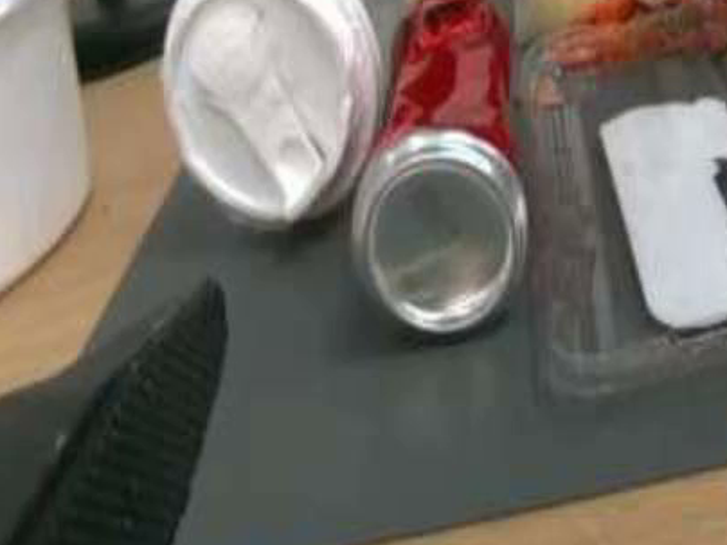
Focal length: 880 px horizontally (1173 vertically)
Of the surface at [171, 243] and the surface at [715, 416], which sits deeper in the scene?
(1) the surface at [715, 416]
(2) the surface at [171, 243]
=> (2)
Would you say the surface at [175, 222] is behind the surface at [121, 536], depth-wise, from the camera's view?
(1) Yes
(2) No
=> (1)
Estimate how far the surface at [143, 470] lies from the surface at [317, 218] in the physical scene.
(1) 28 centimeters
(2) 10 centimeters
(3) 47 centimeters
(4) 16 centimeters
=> (1)
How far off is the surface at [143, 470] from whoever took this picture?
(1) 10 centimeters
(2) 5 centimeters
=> (1)
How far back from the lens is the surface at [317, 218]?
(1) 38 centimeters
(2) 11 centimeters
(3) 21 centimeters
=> (1)
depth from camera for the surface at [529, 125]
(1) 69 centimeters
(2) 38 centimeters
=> (2)
